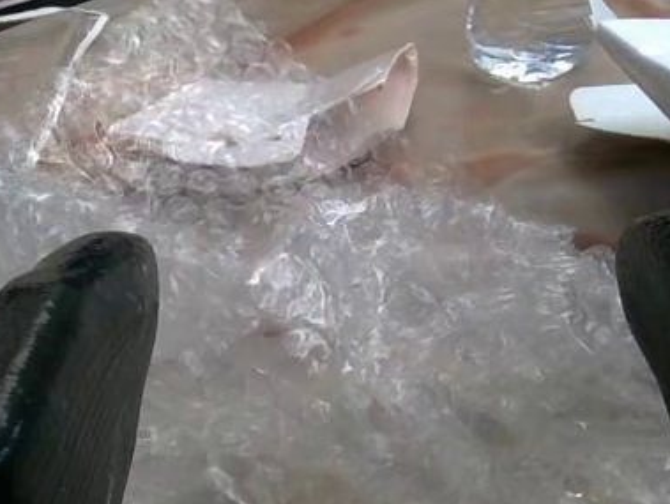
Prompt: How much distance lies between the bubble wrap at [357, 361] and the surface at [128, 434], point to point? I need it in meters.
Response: approximately 0.063 m

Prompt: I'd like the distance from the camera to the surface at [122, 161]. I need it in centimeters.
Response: approximately 23.6 cm

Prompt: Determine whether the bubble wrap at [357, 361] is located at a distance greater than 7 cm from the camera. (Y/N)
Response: Y

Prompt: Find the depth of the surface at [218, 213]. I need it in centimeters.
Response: approximately 19.3 cm

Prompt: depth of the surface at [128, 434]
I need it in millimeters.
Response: approximately 82 mm

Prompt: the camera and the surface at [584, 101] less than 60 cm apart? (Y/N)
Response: Y

